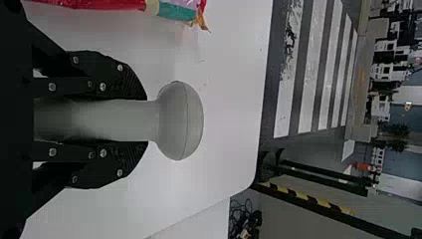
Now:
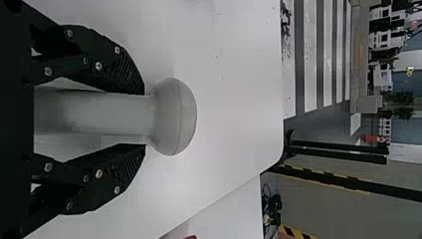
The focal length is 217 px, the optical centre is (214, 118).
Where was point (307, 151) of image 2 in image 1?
[293, 173]
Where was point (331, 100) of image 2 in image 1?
[327, 124]
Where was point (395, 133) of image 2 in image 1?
[387, 164]
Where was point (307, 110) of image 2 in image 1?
[300, 131]
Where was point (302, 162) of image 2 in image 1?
[287, 184]
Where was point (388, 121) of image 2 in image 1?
[381, 152]
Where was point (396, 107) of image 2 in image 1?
[391, 138]
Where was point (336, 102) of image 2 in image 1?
[331, 126]
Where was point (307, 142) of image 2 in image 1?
[295, 164]
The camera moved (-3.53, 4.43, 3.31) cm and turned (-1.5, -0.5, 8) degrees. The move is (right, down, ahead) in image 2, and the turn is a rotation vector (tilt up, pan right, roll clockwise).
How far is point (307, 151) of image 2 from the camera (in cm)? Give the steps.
Same point in image 1: (293, 173)
Lens distortion: small
Without the rotation = (293, 173) rotated by (1.5, 0.5, -8) degrees = (301, 156)
Shift in x = 301 − 307 = -6 px, too small to triangulate
Depth by eye ≈ 200.2 cm
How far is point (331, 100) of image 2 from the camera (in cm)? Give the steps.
Same point in image 1: (327, 124)
Lens distortion: small
Without the rotation = (327, 124) rotated by (1.5, 0.5, -8) degrees = (329, 102)
Shift in x = 329 − 331 = -2 px, too small to triangulate
Depth by eye ≈ 390.7 cm
